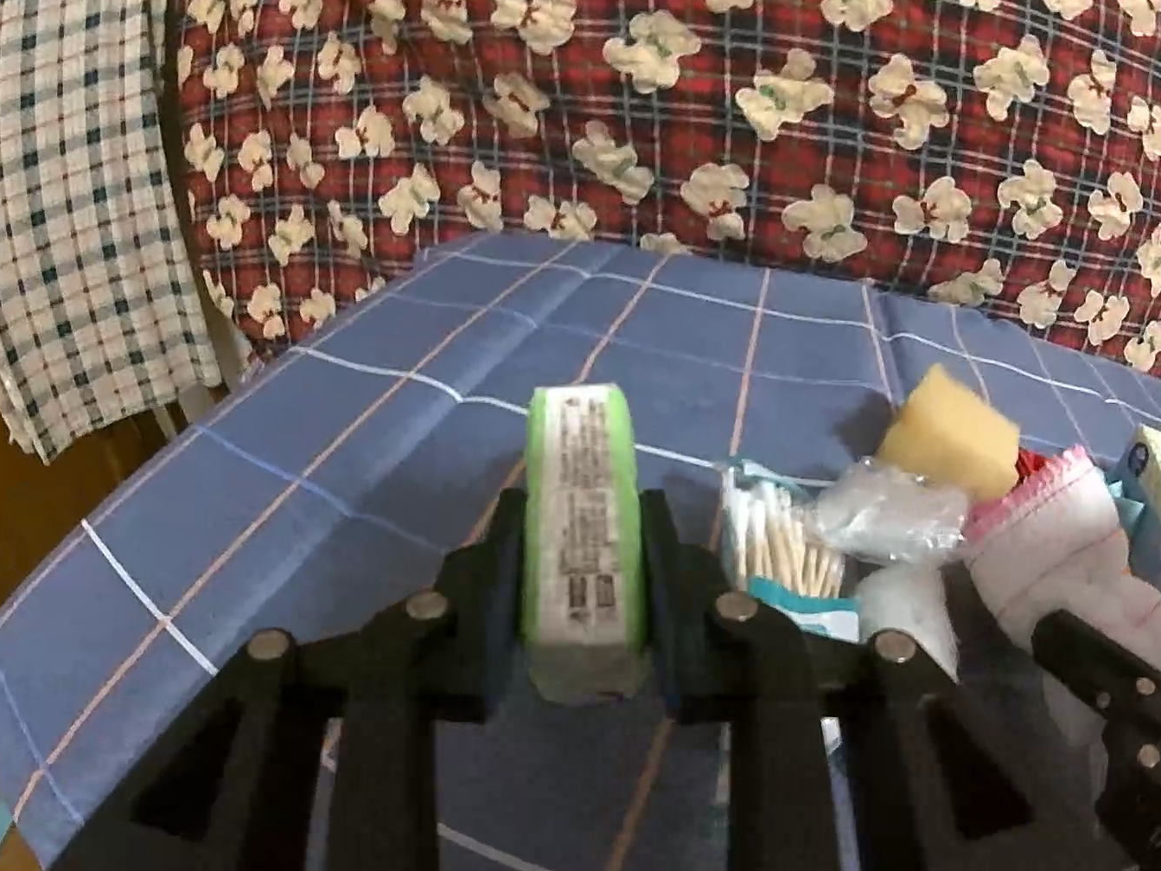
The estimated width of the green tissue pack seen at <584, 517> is 23 mm.
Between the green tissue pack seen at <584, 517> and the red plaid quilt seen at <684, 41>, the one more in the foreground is the green tissue pack.
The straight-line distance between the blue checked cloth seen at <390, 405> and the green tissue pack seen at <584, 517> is 191 mm.
